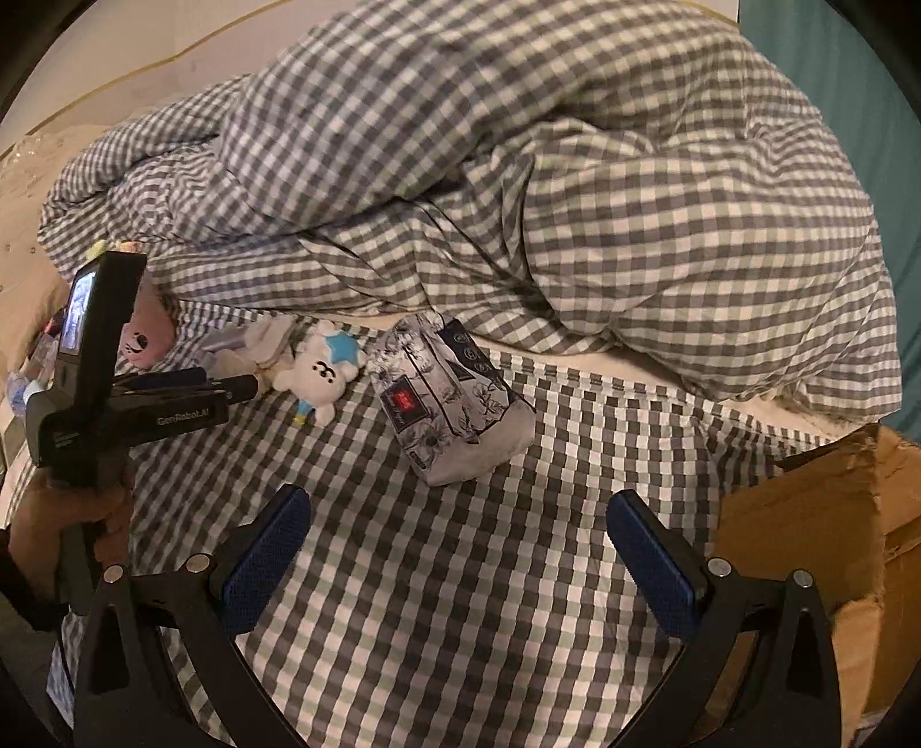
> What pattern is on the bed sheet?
The bed sheet has a dark and white checked pattern.
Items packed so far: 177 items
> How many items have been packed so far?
177 items
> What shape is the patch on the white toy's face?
The blue patch on its face is roughly star-shaped.
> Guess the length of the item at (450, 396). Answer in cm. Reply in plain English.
12.3 cm end to end.
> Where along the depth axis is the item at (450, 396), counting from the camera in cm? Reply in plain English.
24.1 cm, roughly.
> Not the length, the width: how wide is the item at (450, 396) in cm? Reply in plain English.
It's about 8.2 cm across.
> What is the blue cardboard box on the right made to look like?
The cardboard box on the right is brown, not blue, and looks like a plain open carton.
